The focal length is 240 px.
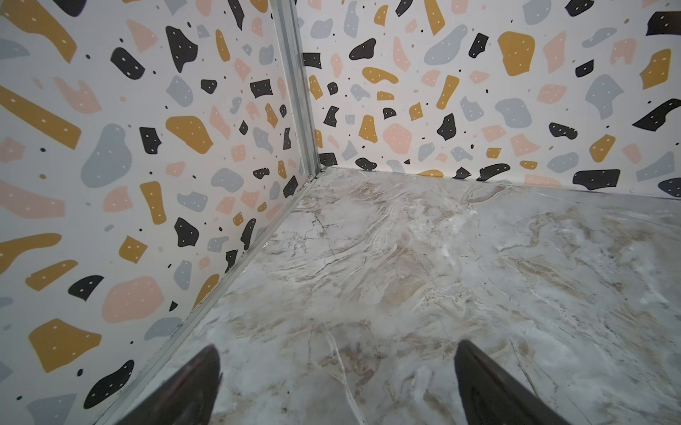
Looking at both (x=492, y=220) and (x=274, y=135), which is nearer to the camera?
(x=492, y=220)

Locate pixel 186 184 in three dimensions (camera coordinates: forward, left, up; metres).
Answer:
(0.316, 0.199, 0.046)

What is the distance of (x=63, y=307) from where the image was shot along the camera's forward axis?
0.735 feet

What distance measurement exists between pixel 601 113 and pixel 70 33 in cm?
63.9

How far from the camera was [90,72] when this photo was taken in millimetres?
220

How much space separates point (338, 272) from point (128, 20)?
337mm

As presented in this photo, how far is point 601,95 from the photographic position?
0.345 m

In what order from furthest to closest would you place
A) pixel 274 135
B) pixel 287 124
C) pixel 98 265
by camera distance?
pixel 287 124, pixel 274 135, pixel 98 265

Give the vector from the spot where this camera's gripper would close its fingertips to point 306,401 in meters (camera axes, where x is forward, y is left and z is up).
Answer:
(0.117, 0.026, -0.098)

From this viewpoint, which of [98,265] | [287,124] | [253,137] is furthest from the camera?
[287,124]

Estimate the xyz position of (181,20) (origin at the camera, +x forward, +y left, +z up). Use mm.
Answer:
(282, 183, 223)

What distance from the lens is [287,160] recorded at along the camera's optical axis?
0.511 metres

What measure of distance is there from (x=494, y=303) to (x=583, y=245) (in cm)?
15.9

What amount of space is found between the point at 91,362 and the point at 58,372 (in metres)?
0.023

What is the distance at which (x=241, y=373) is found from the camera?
0.771ft

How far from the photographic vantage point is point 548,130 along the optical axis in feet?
1.277

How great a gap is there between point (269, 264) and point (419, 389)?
0.226m

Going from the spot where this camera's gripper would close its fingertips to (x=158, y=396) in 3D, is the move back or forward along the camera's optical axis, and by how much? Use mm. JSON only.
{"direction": "back", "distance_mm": 25}

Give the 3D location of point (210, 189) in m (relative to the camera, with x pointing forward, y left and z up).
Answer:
(0.352, 0.185, 0.044)

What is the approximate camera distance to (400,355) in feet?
0.758

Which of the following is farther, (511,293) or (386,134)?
(386,134)

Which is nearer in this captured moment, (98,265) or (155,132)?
(98,265)

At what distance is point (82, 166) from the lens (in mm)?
224

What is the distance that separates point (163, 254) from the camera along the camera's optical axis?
0.990 feet

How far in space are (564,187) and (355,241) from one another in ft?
1.287

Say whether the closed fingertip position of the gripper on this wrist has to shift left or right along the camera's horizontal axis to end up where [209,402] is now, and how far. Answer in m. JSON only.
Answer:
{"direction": "left", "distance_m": 0.045}

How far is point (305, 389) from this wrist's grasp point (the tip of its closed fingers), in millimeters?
158
